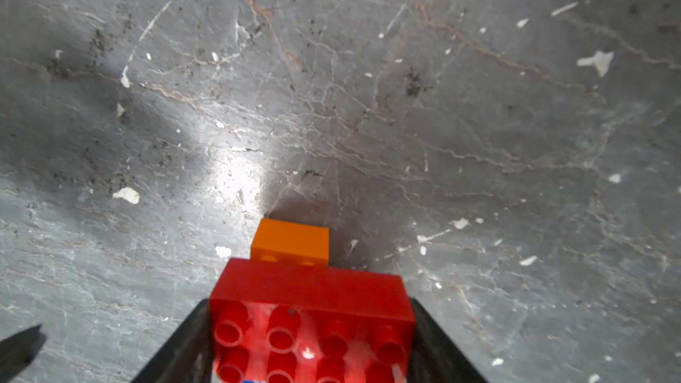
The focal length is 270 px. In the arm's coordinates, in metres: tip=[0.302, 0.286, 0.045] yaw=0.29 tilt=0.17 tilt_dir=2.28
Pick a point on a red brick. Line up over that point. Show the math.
Red brick: at (310, 325)
Going straight down, the gripper lands at: (314, 312)
Error right in the picture ≈ 0.000 m
Error up in the picture ≈ 0.006 m, ignoring height (the point only appears below the landing spot because of the viewpoint)
Picture right, in the arm's axes = (cos(yaw), sin(yaw)) = (cos(0.29), sin(0.29)) = (0.958, 0.286)
Picture up, in the arm's axes = (-sin(yaw), cos(yaw)) = (-0.286, 0.958)
Move = error right × picture right + error up × picture up = 0.000 × (0.958, 0.286) + 0.006 × (-0.286, 0.958) = (-0.002, 0.006) m
New position = tip + move = (0.302, 0.286) + (-0.002, 0.006) = (0.300, 0.292) m
Distance to move = √((-0.002)² + 0.006²) = 0.006 m
Lined up to begin with (within 0.02 m)? 0.006 < 0.02, so yes
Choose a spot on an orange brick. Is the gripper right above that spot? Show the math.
Orange brick: at (290, 242)
Going straight down, the gripper lands at: (314, 312)
Error right in the picture ≈ -0.012 m
Error up in the picture ≈ 0.014 m
Picture right, in the arm's axes = (cos(yaw), sin(yaw)) = (cos(0.29), sin(0.29)) = (0.958, 0.286)
Picture up, in the arm's axes = (-sin(yaw), cos(yaw)) = (-0.286, 0.958)
Move = error right × picture right + error up × picture up = -0.012 × (0.958, 0.286) + 0.014 × (-0.286, 0.958) = (-0.015, 0.010) m
New position = tip + move = (0.302, 0.286) + (-0.015, 0.010) = (0.287, 0.296) m
Distance to move = √((-0.015)² + 0.010²) = 0.018 m
Lined up (within 0.02 m)? 0.018 < 0.02, so yes
